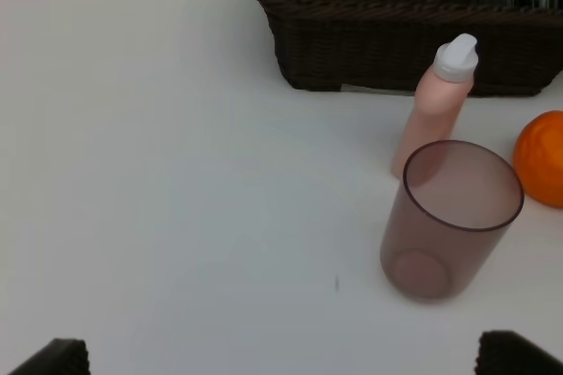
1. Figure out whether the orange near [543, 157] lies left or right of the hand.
right
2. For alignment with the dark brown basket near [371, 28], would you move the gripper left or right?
right
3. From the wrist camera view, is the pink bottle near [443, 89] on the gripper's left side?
no
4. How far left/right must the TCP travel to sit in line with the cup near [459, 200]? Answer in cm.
right: 12.0 centimeters
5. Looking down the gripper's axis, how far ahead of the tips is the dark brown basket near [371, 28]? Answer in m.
0.371 meters
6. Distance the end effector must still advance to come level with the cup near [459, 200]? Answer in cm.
24.9 centimeters
